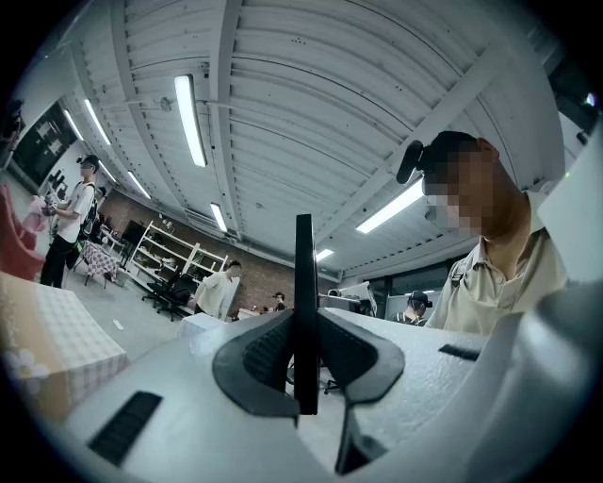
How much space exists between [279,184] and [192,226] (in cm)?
410.1

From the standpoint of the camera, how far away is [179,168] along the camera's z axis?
230.9 centimetres

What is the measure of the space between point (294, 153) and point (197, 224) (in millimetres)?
4308

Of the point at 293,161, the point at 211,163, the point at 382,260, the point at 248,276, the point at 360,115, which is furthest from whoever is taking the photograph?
the point at 248,276

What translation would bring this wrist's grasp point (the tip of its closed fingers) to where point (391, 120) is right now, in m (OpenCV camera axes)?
(0.840, -1.199, 0.884)

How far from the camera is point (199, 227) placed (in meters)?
4.282

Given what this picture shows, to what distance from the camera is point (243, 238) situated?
4.582 meters

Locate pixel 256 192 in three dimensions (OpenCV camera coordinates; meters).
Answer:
(-0.861, -0.873, 2.519)

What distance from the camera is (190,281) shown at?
321.3 centimetres

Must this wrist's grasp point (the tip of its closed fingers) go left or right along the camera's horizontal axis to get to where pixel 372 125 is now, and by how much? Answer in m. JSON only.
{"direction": "right", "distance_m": 0.683}

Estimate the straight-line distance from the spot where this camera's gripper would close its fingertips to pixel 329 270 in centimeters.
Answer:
517.3

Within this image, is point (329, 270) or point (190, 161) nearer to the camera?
point (190, 161)

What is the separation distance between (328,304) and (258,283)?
472.6 cm

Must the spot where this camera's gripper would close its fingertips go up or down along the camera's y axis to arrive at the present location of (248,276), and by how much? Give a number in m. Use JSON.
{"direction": "down", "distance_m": 1.165}

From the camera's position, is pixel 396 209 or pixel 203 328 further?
pixel 396 209

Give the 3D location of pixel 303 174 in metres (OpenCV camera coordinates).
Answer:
(0.013, -0.924, 1.898)

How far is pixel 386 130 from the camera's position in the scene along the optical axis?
43.27 inches

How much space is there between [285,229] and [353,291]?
326.4 centimetres

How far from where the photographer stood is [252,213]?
322.4cm

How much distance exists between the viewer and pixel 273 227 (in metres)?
3.553

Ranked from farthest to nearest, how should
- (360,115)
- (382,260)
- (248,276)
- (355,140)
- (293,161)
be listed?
1. (248,276)
2. (382,260)
3. (293,161)
4. (355,140)
5. (360,115)

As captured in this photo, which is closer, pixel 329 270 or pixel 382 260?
pixel 382 260

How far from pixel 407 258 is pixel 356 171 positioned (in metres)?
2.410

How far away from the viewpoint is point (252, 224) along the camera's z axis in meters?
3.711

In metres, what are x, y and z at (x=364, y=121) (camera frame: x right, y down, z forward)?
(0.600, -1.162, 1.096)

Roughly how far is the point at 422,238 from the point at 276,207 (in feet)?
9.739

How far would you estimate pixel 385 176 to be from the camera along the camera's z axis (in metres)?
1.381
